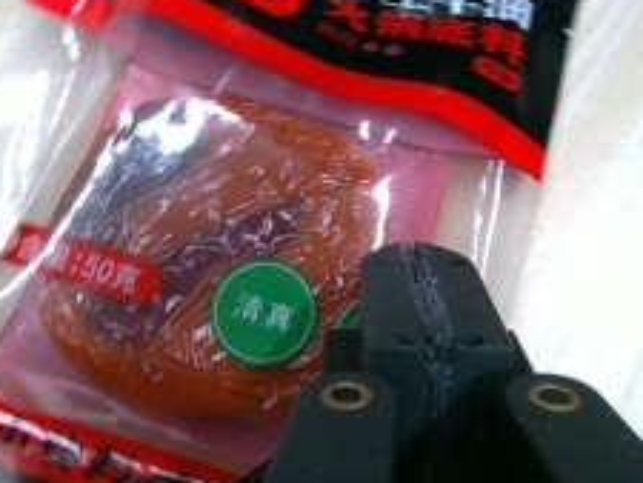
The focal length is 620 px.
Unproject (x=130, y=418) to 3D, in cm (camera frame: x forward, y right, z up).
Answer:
(12.0, -3.7, -3.4)

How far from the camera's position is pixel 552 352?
130mm

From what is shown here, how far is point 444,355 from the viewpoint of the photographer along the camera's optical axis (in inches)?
2.94

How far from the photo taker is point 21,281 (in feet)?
0.422

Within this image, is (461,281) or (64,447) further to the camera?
(64,447)

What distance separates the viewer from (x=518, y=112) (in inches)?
5.64

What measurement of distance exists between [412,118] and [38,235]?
8.4cm

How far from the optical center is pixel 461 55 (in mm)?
144

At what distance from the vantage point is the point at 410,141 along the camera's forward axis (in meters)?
0.141

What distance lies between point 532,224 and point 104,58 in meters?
0.105

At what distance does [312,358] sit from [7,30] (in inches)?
4.11

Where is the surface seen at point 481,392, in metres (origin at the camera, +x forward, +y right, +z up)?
(0.075, 0.020, -0.019)

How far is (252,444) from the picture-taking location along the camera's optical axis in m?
0.109

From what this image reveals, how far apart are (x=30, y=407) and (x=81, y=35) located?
8.4cm

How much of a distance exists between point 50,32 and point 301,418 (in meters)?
0.121

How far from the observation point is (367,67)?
14.0 centimetres

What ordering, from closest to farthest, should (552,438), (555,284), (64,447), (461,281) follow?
(552,438)
(461,281)
(64,447)
(555,284)

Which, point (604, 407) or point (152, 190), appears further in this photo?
point (152, 190)

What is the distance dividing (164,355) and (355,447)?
0.227 ft

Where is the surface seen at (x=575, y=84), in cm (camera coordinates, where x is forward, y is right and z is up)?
(15.1, 6.3, 3.9)

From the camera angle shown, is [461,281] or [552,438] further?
[461,281]

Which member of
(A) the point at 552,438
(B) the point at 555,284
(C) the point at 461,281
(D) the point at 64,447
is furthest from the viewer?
(B) the point at 555,284

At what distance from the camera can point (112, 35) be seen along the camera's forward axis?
0.473 feet
